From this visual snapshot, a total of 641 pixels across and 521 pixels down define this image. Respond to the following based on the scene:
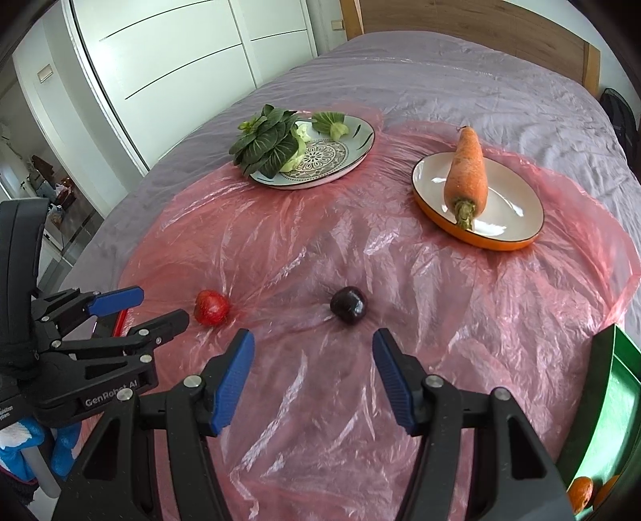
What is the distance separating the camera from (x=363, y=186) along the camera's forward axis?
10.60 inches

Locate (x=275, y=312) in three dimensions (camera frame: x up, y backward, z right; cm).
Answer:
(-3.7, -20.4, -3.2)

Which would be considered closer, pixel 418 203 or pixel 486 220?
pixel 486 220

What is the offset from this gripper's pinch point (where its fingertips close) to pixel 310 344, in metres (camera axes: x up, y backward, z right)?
(-0.022, -0.056, -0.003)

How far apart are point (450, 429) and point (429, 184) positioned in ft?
0.832

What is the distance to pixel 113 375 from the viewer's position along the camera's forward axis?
3.23 inches

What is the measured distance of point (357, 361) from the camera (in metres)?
0.171

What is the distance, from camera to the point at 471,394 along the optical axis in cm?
6.8

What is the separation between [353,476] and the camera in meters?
0.120

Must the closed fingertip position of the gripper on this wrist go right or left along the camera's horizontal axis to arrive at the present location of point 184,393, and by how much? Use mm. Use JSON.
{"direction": "left", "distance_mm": 44}

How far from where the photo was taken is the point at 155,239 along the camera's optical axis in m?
0.262

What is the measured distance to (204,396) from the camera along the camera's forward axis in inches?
2.73

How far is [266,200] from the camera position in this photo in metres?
0.284

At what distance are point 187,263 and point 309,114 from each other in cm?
33.1

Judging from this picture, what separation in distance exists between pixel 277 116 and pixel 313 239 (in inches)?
7.23

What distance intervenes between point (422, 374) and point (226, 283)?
0.632ft

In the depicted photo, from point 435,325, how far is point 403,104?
418 mm

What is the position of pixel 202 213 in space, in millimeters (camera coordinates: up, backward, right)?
(69, -281, -138)

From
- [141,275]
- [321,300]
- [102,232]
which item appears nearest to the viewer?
[321,300]

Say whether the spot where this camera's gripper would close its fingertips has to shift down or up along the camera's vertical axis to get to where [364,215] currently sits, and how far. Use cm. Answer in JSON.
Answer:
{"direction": "up", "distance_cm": 8.8}

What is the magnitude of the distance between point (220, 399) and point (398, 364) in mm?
66

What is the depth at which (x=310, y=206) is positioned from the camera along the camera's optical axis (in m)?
0.262

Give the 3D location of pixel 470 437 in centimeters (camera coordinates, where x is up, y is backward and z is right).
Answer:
(-11.3, -11.1, 10.6)

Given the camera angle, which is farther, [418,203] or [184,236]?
[184,236]

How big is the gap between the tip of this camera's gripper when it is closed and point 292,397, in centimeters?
7.0

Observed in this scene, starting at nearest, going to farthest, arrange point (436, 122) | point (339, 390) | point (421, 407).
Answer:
point (421, 407), point (339, 390), point (436, 122)

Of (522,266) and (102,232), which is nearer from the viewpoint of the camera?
(522,266)
